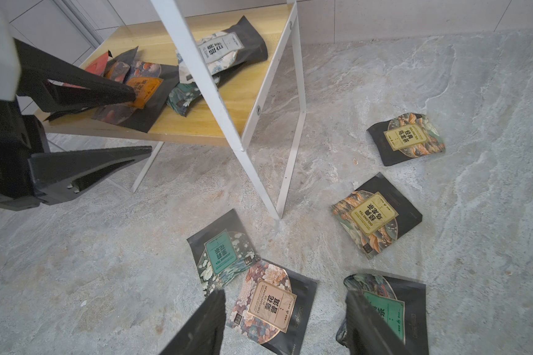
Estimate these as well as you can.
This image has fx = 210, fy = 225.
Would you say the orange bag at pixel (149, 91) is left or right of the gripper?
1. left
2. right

1

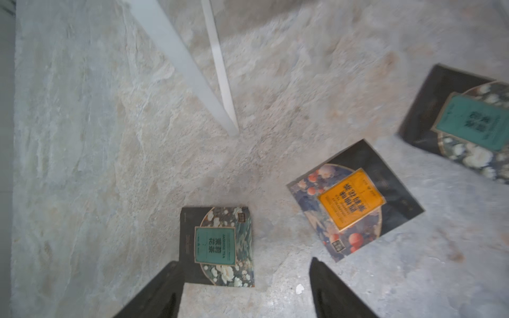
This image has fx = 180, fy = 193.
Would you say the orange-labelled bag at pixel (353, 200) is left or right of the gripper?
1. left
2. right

2

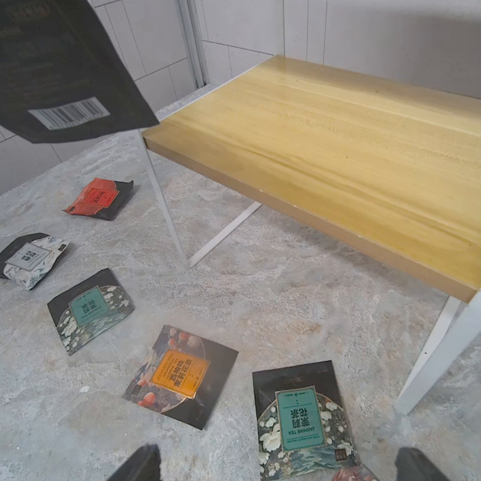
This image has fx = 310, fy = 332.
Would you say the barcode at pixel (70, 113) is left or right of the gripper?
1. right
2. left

2

